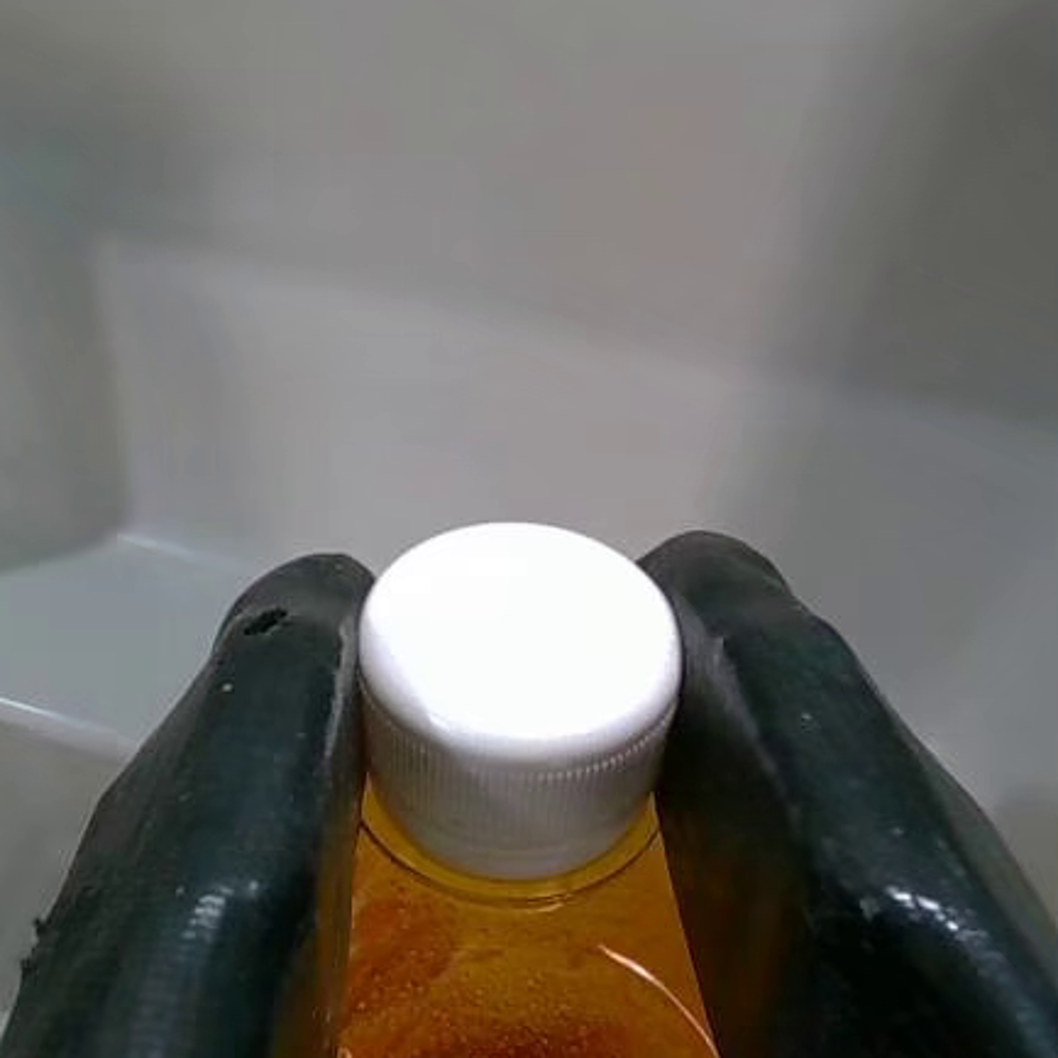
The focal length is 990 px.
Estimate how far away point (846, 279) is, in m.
0.175
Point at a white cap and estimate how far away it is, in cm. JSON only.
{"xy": [519, 646], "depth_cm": 7.9}
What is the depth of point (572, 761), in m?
0.073
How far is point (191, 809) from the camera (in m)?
0.061
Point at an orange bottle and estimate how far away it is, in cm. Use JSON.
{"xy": [519, 756], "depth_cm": 7.3}
